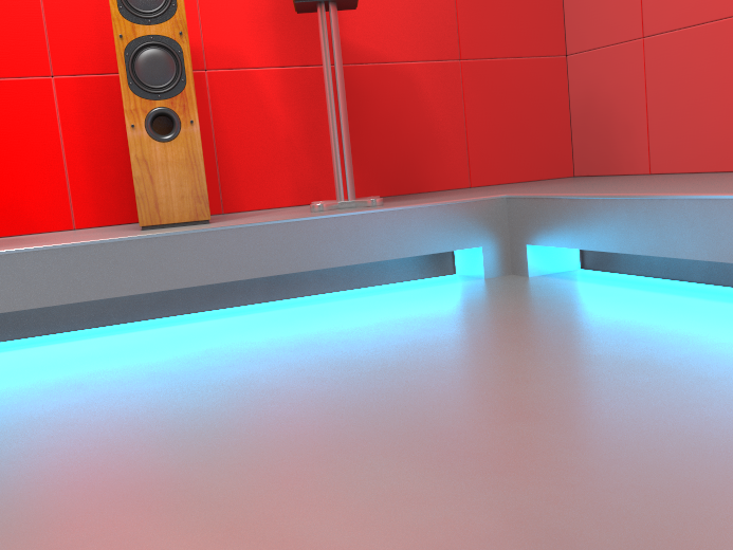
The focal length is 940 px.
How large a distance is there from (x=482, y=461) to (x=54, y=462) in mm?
636

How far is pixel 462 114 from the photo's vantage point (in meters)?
3.71

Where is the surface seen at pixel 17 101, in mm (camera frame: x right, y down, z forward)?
(-1115, -556, 3112)

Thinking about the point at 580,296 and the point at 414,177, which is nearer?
the point at 580,296

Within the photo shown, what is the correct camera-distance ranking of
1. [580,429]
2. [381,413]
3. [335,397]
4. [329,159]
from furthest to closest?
[329,159] → [335,397] → [381,413] → [580,429]

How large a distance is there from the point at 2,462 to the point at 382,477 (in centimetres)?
61

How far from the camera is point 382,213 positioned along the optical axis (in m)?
2.76

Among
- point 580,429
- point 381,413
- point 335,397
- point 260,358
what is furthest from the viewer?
point 260,358

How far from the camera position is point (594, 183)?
3.17 m

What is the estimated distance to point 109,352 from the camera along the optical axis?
2.26m

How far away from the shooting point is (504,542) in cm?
94

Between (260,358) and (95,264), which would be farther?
(95,264)

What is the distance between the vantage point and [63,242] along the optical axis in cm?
253

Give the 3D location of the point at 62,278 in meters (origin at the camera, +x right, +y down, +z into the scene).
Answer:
(-0.77, 0.01, 2.44)

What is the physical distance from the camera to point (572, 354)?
174cm

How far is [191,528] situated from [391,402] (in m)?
0.52

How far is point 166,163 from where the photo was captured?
278cm

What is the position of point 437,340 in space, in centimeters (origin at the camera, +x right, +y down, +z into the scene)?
(15, 14, 201)

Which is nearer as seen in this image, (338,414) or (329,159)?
(338,414)

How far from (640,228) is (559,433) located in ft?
3.83

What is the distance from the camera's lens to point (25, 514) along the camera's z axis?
1183 millimetres

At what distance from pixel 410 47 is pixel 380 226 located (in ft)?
3.69

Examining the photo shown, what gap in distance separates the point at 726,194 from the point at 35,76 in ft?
7.24
